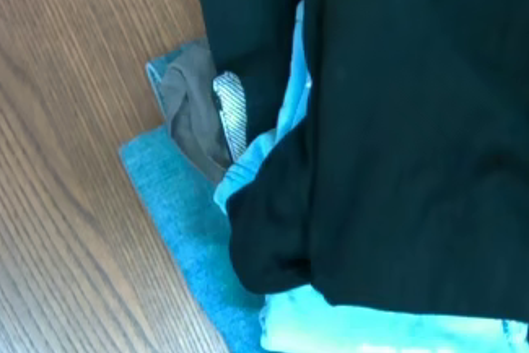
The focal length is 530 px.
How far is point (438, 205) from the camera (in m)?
0.244
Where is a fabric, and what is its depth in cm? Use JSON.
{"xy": [184, 90], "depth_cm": 31.1}
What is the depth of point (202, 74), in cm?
30.5
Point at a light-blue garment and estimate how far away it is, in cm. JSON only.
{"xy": [347, 335], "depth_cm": 27.5}
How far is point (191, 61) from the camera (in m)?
0.306
